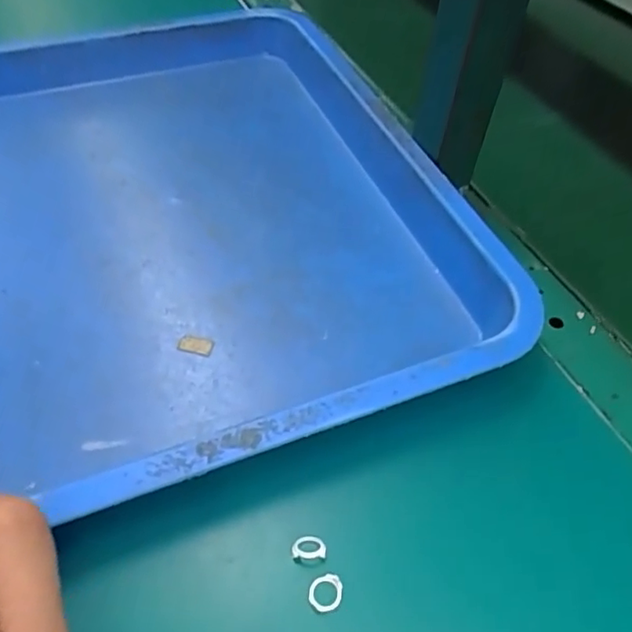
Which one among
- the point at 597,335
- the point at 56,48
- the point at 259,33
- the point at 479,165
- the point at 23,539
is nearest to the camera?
the point at 23,539

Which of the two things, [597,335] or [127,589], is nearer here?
[127,589]

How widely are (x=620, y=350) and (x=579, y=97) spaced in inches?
15.89

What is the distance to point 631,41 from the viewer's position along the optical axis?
95.5 cm

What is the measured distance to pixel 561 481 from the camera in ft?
1.05

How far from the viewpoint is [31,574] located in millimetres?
118

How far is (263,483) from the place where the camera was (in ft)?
0.96

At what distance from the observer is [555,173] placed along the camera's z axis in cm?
44.1

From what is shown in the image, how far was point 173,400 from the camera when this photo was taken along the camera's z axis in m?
0.33

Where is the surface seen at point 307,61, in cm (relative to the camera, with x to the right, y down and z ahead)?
(-0.8, -23.7, 54.7)

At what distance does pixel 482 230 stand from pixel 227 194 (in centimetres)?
19.9

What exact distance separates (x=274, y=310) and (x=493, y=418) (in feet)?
0.47

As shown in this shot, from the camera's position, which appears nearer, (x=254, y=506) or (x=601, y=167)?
(x=254, y=506)

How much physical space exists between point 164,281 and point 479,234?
0.20m

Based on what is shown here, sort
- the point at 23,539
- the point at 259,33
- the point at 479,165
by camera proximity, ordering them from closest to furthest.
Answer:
the point at 23,539 → the point at 479,165 → the point at 259,33

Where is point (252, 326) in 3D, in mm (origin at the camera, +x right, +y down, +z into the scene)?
(-38, 6, 358)

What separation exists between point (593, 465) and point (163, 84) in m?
0.47

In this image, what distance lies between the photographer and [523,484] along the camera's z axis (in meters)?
0.33

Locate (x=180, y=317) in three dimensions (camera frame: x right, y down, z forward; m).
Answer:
(-0.082, 0.001, 0.357)

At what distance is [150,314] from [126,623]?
17.7cm

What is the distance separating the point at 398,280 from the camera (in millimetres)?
389

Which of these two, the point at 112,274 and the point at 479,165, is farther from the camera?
the point at 479,165

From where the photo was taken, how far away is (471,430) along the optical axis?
1.072ft
